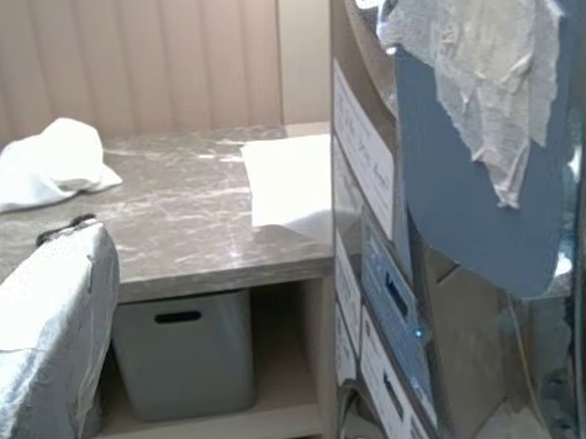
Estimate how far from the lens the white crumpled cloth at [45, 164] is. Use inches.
55.7 inches
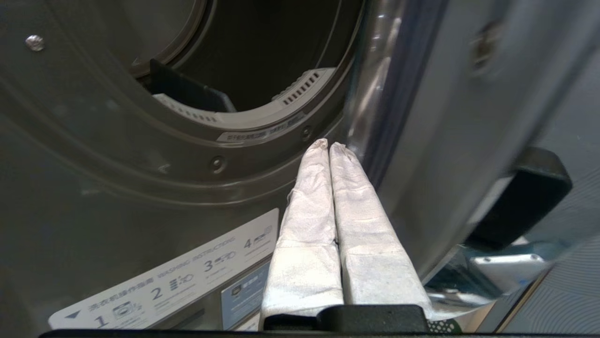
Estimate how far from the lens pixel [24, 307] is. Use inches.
10.7 inches
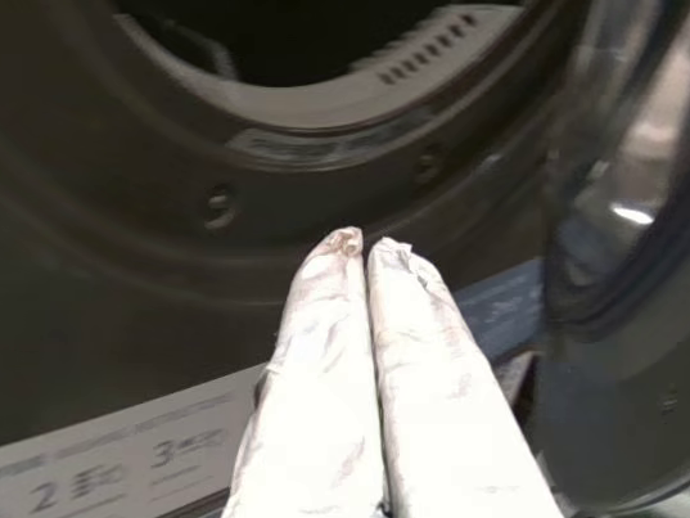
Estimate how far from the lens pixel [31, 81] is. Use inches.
12.4 inches
